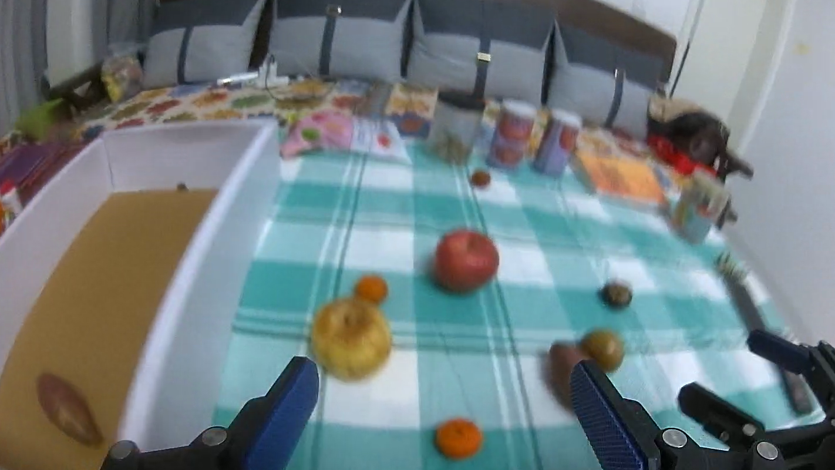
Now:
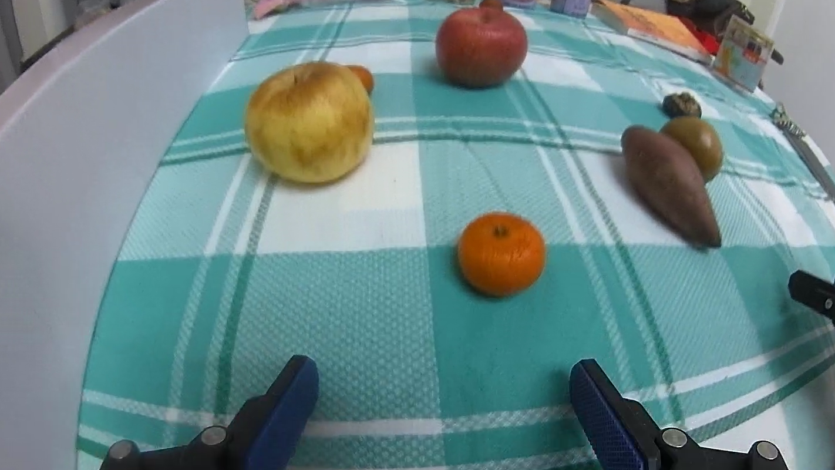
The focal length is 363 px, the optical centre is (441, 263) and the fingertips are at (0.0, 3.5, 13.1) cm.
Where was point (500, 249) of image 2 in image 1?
[458, 440]
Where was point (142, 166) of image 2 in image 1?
[221, 330]
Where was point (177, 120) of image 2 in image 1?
[240, 287]
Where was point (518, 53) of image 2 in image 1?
[491, 272]
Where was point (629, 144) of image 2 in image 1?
[554, 355]
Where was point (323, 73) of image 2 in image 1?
[364, 320]
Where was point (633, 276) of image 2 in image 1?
[535, 447]
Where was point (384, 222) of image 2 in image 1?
[395, 409]
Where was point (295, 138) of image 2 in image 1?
[349, 363]
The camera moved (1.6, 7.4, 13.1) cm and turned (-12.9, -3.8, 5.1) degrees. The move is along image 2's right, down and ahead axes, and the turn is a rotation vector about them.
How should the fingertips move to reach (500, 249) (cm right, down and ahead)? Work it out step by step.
Same point in image 1: (458, 440)
Lens distortion: too large to triangulate
Estimated depth: about 12.8 cm
Right of the camera = (x - centre x) * depth / focal length = (500 - 441) * 12.8 / 363 = 2.1 cm
Down from the camera = (y - centre y) * depth / focal length = (249 - 263) * 12.8 / 363 = -0.5 cm
Offset = (right, down, depth) - fingertips = (2.1, -0.5, 12.8) - (0.0, 3.5, 13.1) = (2.1, -4.0, -0.3) cm
Between the fingers? no
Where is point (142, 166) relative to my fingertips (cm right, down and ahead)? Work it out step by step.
Same point in image 1: (221, 330)
Lens distortion: too large to triangulate
Estimated depth: about 16.0 cm
Right of the camera: about -18.4 cm
Down from the camera: about -6.0 cm
Offset = (right, down, depth) - fingertips = (-18.4, -6.0, 16.0) - (0.0, 3.5, 13.1) = (-18.4, -9.5, 2.9) cm
Between the fingers? no
